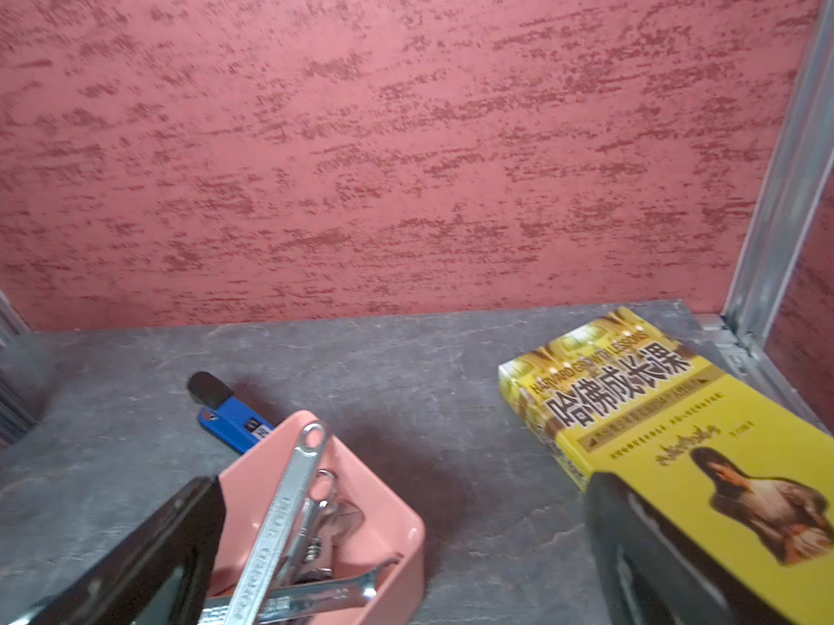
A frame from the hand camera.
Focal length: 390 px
need to line up on the salmon-pink storage box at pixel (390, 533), how much each way
Use millimetres. 7 left and 225 down
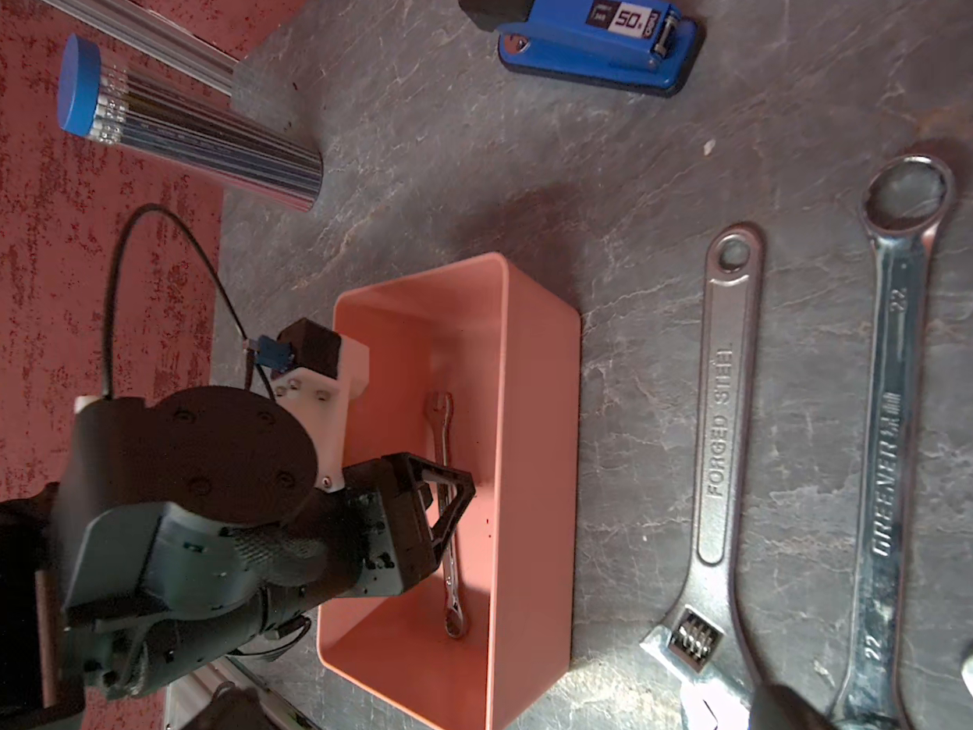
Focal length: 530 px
need to line up on the long combination wrench at pixel (914, 179), how much each way
Use millimetres. 177 right and 75 up
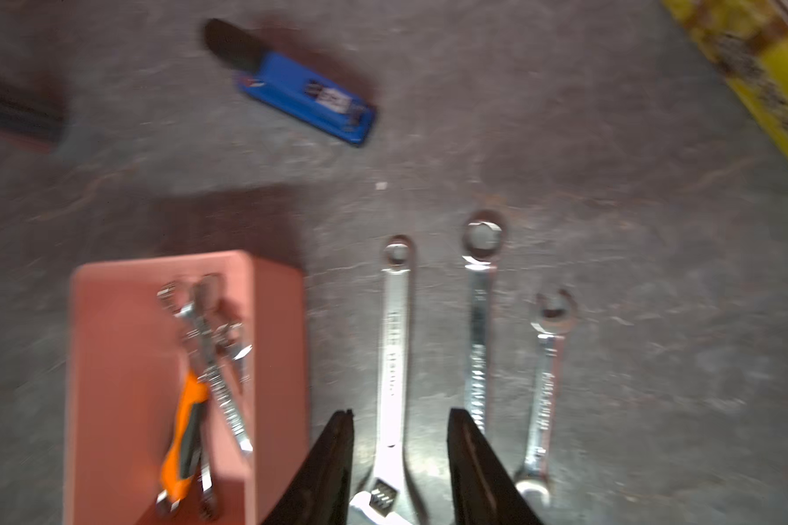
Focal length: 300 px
need to line up on the long combination wrench at pixel (384, 494), how much each way
Use millimetres. 10 left and 178 down
